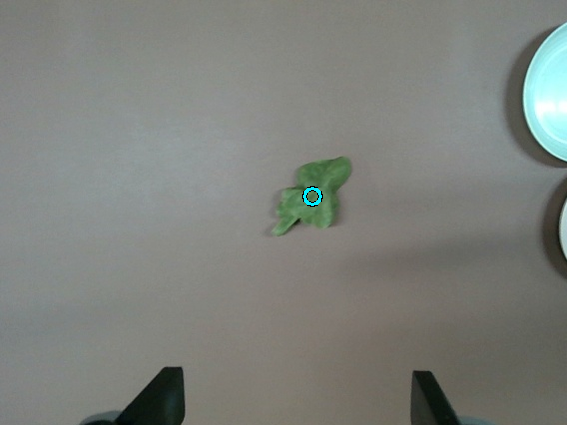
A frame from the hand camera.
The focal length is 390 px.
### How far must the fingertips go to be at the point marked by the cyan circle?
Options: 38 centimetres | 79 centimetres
38 centimetres

